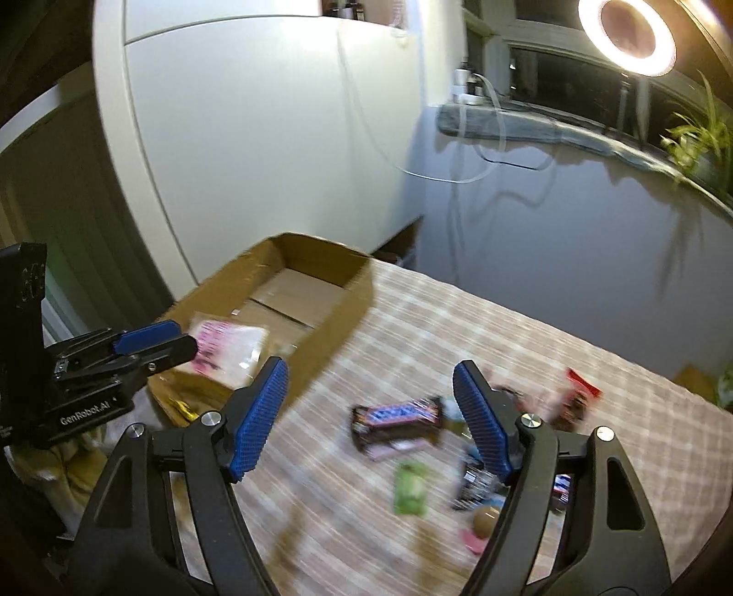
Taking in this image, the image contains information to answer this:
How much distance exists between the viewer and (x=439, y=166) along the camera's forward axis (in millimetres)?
680

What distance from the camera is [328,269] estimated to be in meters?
0.369

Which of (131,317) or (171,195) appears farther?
(131,317)

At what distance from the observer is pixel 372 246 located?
2.183 ft

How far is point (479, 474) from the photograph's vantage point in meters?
0.176

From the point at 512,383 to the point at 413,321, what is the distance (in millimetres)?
132

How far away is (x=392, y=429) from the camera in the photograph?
208 mm

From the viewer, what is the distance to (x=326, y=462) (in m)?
0.203

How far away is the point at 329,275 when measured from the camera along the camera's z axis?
372mm

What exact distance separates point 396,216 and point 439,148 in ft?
0.705

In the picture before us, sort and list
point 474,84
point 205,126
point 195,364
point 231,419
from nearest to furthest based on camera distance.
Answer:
point 231,419
point 195,364
point 205,126
point 474,84

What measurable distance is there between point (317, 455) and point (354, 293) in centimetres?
16.1

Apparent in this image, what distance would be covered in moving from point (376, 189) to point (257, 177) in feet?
0.969

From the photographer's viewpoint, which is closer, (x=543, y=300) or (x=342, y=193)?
(x=342, y=193)

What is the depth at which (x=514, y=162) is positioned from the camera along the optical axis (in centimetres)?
54.2

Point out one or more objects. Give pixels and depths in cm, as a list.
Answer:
- table (527, 330): 29.0 cm

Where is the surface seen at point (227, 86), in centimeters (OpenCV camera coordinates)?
(-18.3, -26.5, 26.4)

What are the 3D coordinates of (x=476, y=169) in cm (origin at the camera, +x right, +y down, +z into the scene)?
(26.8, -29.9, 61.9)
